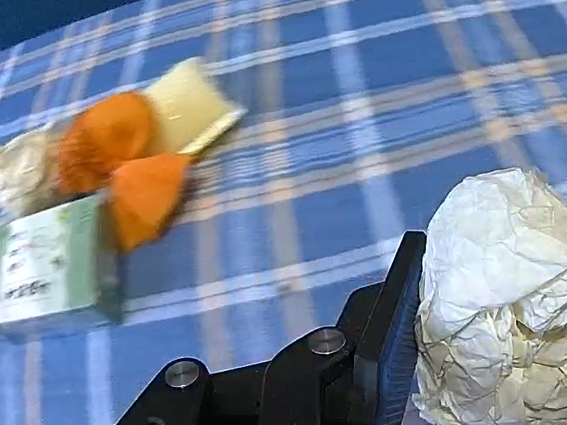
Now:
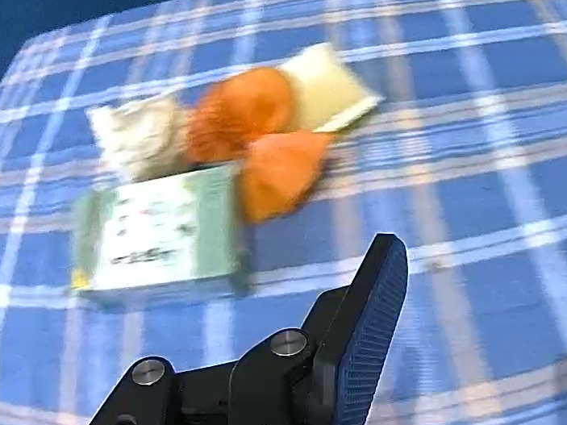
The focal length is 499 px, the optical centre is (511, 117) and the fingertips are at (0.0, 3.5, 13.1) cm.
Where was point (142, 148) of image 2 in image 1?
[22, 184]
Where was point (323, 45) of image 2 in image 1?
[192, 60]
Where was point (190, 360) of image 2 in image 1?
[76, 386]
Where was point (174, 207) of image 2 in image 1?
[50, 240]
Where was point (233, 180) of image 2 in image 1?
[99, 210]
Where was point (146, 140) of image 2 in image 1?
[24, 176]
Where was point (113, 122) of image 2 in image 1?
out of view
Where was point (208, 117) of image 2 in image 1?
[71, 149]
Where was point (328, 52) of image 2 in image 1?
[196, 67]
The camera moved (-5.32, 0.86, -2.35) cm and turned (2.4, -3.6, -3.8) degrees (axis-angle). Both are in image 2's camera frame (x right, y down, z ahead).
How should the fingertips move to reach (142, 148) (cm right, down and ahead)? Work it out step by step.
Match in image 1: (22, 184)
Lens distortion: too large to triangulate
Depth by eye ≈ 18.5 cm
Right of the camera ≈ -17.1 cm
Down from the camera ≈ 1.4 cm
From the fingertips = (right, down, depth) - fingertips = (-17.1, 1.4, 18.5) - (0.0, 3.5, 13.1) = (-17.1, -2.1, 5.4) cm
Between the fingers? no
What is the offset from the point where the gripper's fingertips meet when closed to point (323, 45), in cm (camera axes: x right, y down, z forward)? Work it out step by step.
Match in image 1: (192, 60)
Lens distortion: too large to triangulate
Depth by eye ≈ 27.1 cm
Right of the camera ≈ -10.8 cm
Down from the camera ≈ -4.1 cm
From the fingertips = (right, down, depth) - fingertips = (-10.8, -4.1, 27.1) - (0.0, 3.5, 13.1) = (-10.8, -7.6, 14.0) cm
Between the fingers? no
